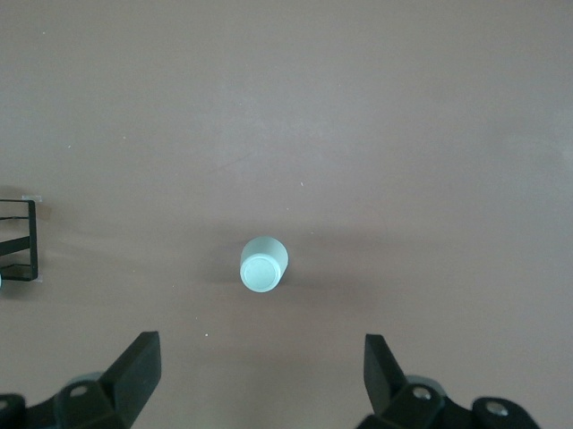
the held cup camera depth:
Not in view.
mint green cup pixel:
x=264, y=264
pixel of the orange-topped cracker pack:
Not in this picture.
